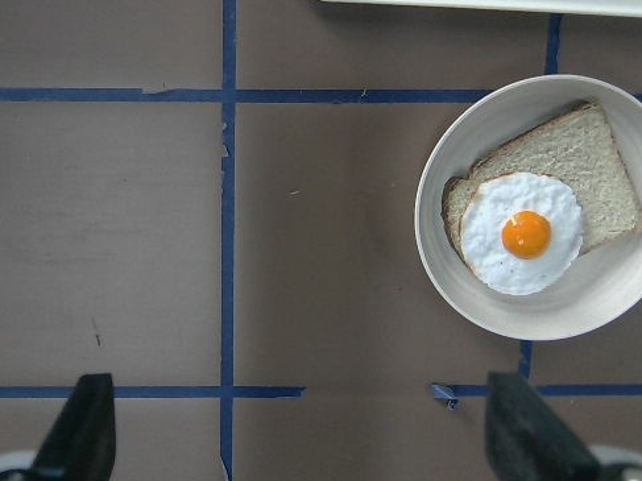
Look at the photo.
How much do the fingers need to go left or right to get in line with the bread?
22.1 cm right.
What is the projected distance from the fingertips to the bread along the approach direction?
29.4 cm.
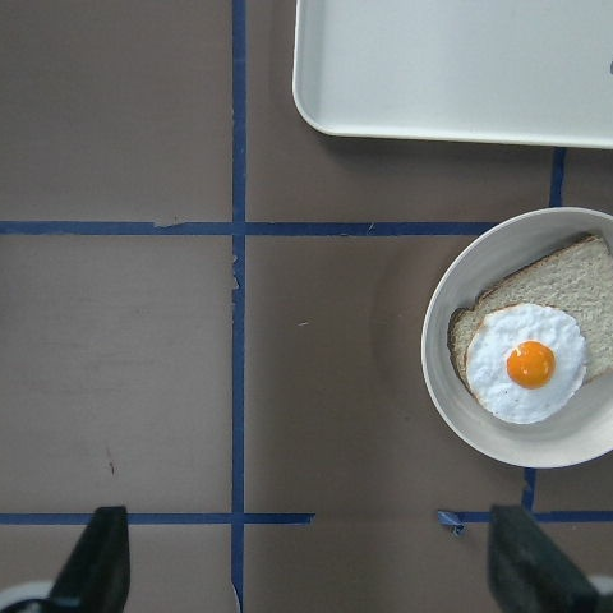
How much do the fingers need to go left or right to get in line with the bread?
22.3 cm right.
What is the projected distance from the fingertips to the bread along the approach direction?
29.1 cm.
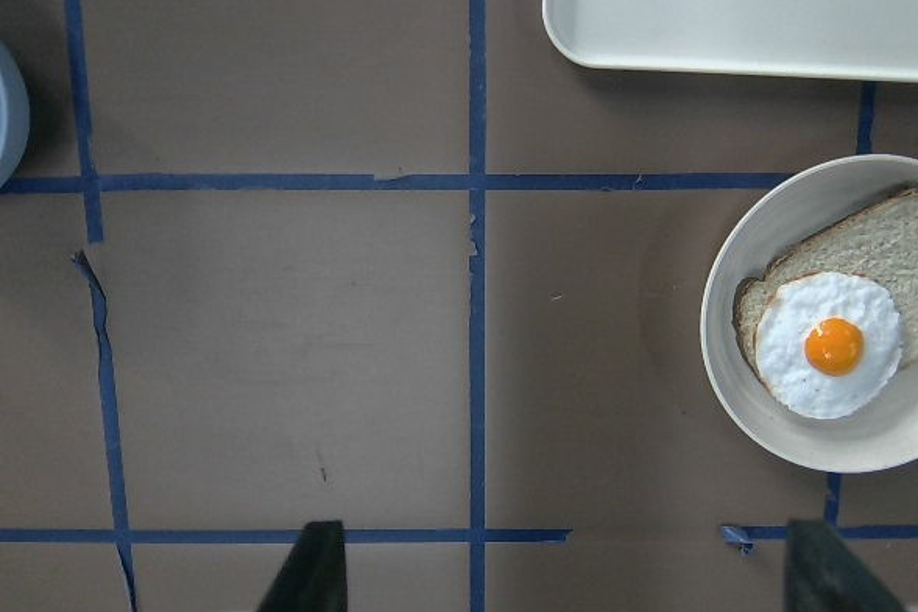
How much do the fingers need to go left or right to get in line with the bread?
22.1 cm right.
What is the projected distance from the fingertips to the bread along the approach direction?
28.9 cm.
